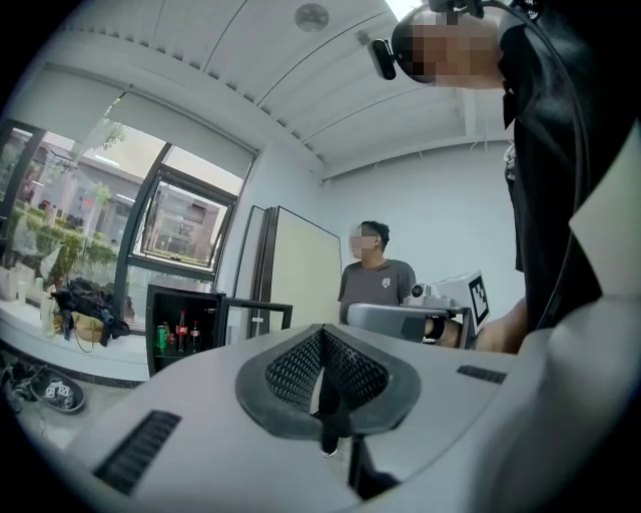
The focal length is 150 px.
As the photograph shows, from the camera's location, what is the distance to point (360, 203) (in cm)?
175.8

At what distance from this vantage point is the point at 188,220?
48.02 inches

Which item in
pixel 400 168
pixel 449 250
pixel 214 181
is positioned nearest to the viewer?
pixel 449 250

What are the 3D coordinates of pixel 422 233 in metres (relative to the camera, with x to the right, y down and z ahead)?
(0.957, -0.189, 1.272)

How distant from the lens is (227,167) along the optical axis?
1.34 m

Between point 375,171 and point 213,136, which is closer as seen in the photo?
point 213,136

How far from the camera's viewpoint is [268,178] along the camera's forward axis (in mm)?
1507

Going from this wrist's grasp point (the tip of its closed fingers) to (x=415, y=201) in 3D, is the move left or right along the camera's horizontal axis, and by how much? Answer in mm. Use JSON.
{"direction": "right", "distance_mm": 955}

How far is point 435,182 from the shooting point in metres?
1.25

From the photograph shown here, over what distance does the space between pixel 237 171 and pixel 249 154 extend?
0.982ft

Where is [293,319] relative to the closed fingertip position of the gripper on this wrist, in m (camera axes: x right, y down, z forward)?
(-0.214, 0.444, 0.978)

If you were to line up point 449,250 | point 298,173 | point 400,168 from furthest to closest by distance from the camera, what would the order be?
point 298,173 > point 400,168 > point 449,250

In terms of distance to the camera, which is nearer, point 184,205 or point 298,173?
point 184,205

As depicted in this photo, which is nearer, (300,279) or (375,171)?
(300,279)

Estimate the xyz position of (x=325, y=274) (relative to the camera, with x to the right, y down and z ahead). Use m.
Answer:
(0.039, 0.200, 1.482)

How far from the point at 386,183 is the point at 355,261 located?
979 mm

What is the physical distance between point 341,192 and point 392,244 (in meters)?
1.02

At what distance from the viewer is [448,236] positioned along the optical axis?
1.12m

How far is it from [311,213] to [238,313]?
61.04 inches

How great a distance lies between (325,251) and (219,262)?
42.59 inches

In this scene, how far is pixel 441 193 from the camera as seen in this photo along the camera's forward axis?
3.942 ft

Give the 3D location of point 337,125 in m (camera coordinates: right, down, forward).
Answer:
(0.184, -1.478, 1.430)

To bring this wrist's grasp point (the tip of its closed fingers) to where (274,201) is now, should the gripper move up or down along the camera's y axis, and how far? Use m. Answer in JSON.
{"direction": "up", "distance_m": 0.621}

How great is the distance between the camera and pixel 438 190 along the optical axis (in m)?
1.22

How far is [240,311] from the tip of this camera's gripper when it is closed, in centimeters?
78.7

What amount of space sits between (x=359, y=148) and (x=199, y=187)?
6.267 feet

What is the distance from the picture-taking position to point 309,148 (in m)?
1.84
